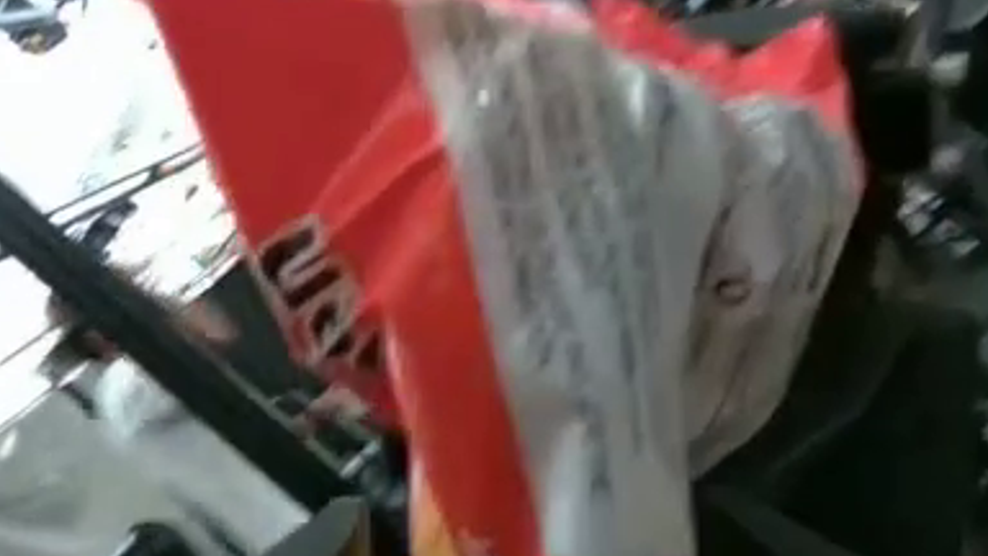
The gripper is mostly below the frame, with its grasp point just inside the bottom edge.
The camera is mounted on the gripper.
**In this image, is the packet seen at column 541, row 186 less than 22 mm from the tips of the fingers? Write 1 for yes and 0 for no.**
0

